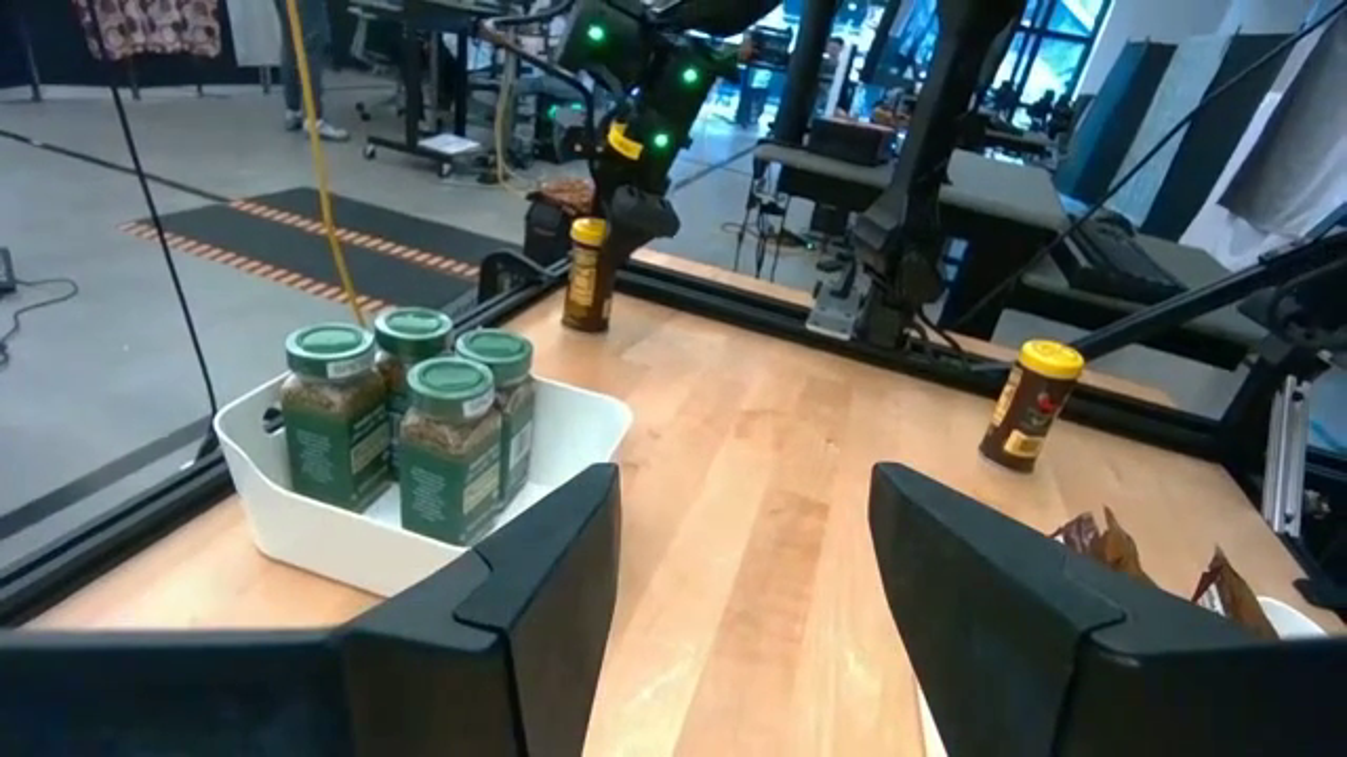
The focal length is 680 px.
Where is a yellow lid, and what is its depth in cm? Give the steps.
Position in the image: (1049, 358)
Edges: (1019, 359), (1082, 359)
Size in pixels = 1082 - 1019 = 63 px
Physical size ≈ 5.2 cm
Depth = focal length · physical size / size in pixels = 680 · 5.2 / 63 = 56.1 cm
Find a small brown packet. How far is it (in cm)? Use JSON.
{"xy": [1228, 598], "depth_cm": 30.0}
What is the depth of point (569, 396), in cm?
43.2
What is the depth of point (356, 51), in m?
4.55
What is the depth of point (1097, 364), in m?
0.87
